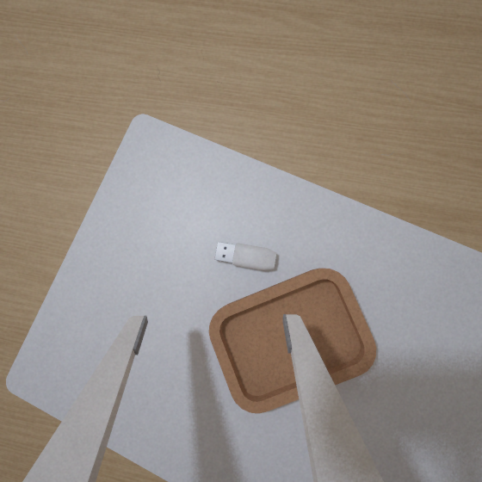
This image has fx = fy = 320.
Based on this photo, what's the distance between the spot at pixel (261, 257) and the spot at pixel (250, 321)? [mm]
40
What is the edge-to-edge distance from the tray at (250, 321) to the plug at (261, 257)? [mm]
9
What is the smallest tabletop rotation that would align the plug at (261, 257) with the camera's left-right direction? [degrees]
10
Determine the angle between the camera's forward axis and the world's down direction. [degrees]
8
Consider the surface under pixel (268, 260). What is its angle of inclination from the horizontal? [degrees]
9
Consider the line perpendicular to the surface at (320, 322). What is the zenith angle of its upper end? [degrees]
0
